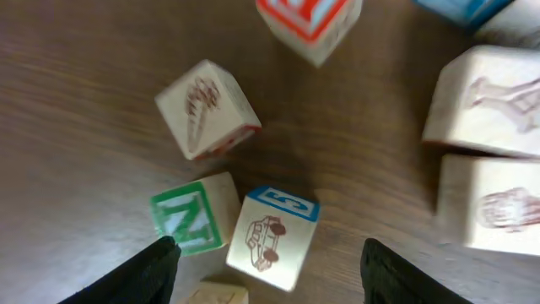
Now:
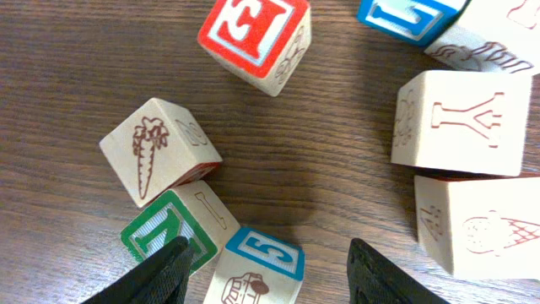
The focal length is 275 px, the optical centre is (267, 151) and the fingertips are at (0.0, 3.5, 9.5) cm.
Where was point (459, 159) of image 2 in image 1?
[492, 137]
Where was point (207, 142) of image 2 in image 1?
[248, 106]
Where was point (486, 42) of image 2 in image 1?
[539, 28]
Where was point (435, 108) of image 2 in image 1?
[477, 86]
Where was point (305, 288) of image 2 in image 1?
[323, 245]
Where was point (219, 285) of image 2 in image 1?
[243, 228]
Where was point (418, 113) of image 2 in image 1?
[459, 90]
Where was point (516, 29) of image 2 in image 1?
out of view
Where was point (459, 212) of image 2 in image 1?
[482, 188]
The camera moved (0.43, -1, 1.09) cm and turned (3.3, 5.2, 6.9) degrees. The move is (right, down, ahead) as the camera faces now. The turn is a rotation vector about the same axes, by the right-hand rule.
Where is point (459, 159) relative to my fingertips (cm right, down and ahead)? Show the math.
Same point in image 1: (492, 137)
Lens distortion: small
With the camera's turn undone = (492, 137) rotated by (-3.3, -5.2, -6.9) degrees = (450, 130)
Shift in y = 130 − 159 = -29 px
Pixels from centre = 130 − 151 = -21 px
Depth = (focal length × move down − pixels from centre × move ahead) / shift = (275 × (-1) − (-21) × 1.09) / (-29) = (-275 − (-22.89)) / (-29) = -252.11 / (-29) = 8.7 cm
Right of the camera = (x − centre x) × depth / focal length = (459 − 267) × 8.7 / 275 = 6.1 cm
Down from the camera = (y − centre y) × depth / focal length = (159 − 151) × 8.7 / 275 = 0.3 cm
Offset = (right, down, depth) − fingertips = (6.1, 0.3, 8.7) − (0.0, 3.5, 9.5) = (6.1, -3.2, -0.8) cm
Between the fingers? no
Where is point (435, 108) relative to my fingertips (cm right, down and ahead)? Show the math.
Same point in image 1: (477, 86)
Lens distortion: small
With the camera's turn undone = (477, 86) rotated by (-3.3, -5.2, -6.9) degrees = (430, 84)
Shift in y = 84 − 108 = -24 px
Pixels from centre = 84 − 151 = -67 px
Depth = (focal length × move down − pixels from centre × move ahead) / shift = (275 × (-1) − (-67) × 1.09) / (-24) = (-275 − (-73.03)) / (-24) = -201.97 / (-24) = 8.4 cm
Right of the camera = (x − centre x) × depth / focal length = (435 − 267) × 8.4 / 275 = 5.1 cm
Down from the camera = (y − centre y) × depth / focal length = (108 − 151) × 8.4 / 275 = -1.3 cm
Offset = (right, down, depth) − fingertips = (5.1, -1.3, 8.4) − (0.0, 3.5, 9.5) = (5.1, -4.8, -1.1) cm
Between the fingers? no
